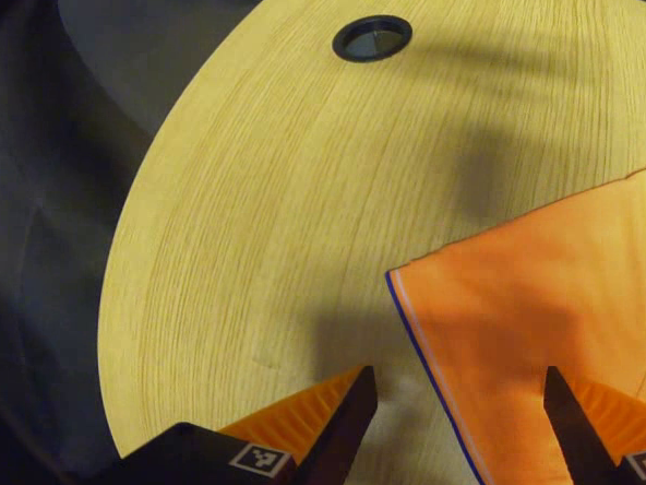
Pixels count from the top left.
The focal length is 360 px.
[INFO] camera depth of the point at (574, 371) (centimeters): 12.2
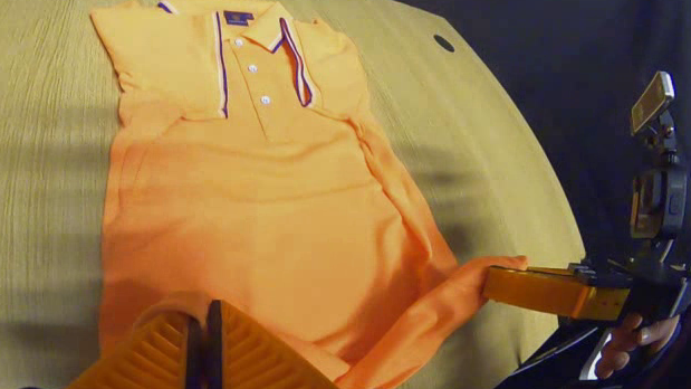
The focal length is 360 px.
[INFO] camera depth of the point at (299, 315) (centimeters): 25.3
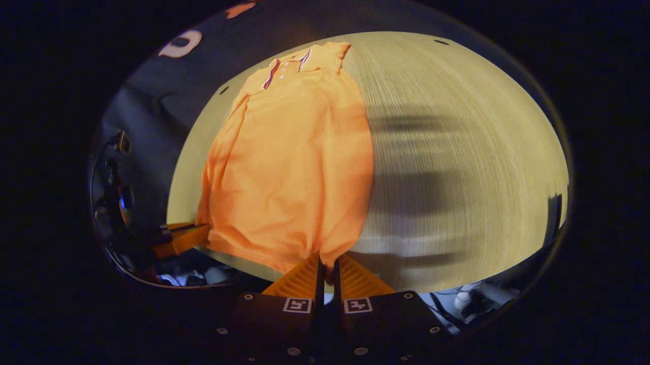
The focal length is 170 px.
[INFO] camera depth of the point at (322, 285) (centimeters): 9.2
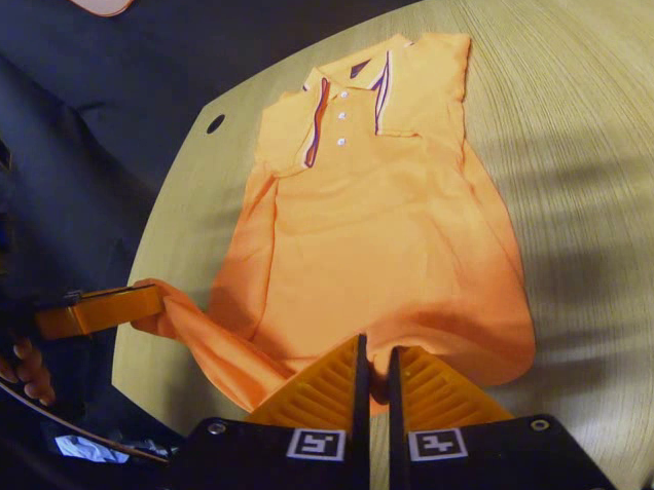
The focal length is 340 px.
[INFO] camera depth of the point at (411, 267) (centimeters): 23.1
